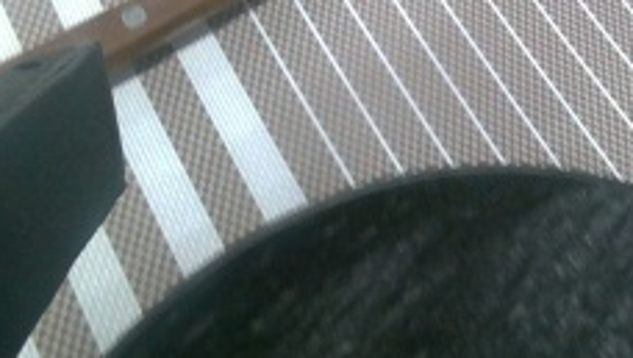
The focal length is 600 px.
**Question:** Depth reading at the striped woven placemat at (x=376, y=79)?
**Answer:** 16.2 cm

